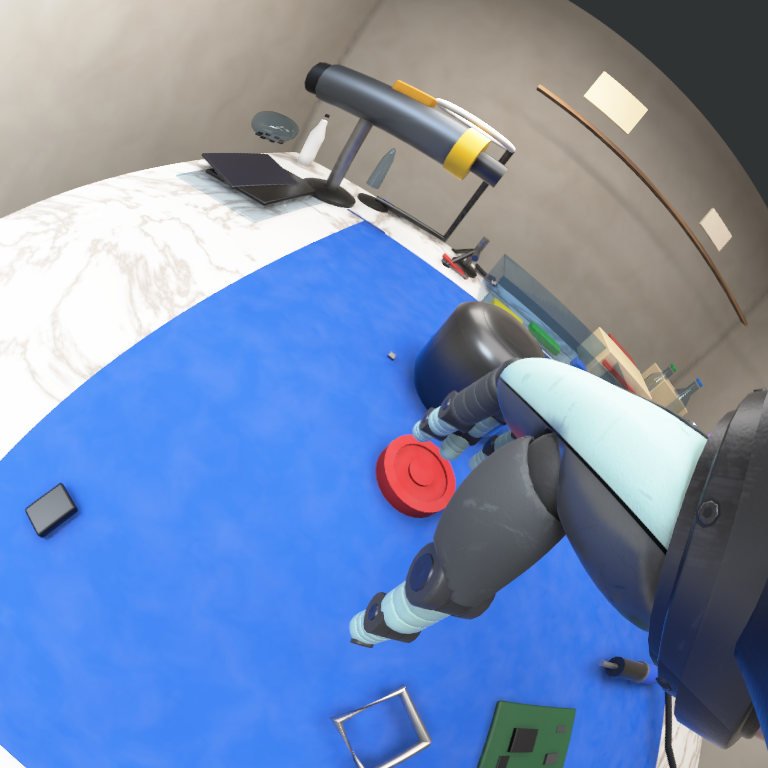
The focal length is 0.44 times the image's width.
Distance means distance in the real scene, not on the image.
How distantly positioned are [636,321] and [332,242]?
2.722 meters

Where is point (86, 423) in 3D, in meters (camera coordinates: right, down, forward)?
(-0.298, 0.040, 0.245)

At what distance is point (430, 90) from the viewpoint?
1807mm

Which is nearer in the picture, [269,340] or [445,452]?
[445,452]

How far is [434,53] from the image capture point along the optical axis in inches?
63.15

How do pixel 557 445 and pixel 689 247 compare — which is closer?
pixel 557 445

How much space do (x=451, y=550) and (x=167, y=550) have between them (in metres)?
0.277

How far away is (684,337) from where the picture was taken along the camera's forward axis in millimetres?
2115

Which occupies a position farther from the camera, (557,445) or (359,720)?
(359,720)

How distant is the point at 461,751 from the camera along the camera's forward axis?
20.3cm

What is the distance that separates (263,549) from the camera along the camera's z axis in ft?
0.911

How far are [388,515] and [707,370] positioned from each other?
325.4cm

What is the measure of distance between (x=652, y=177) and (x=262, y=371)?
284.0cm

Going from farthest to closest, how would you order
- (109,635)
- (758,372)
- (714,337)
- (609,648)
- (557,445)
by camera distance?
(714,337)
(758,372)
(609,648)
(109,635)
(557,445)

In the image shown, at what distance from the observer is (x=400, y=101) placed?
649 mm

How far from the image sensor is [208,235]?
20.56 inches

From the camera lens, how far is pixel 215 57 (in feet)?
3.326

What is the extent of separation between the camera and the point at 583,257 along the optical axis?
7.108 ft

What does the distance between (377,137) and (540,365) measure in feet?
9.211

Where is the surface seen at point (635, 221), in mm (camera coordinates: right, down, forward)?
(1882, -1216, 1834)

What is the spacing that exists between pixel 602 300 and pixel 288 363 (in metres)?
2.729

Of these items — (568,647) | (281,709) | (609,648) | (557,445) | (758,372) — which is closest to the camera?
(557,445)

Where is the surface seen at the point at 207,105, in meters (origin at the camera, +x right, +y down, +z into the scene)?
(-1.000, -1.578, 1.268)
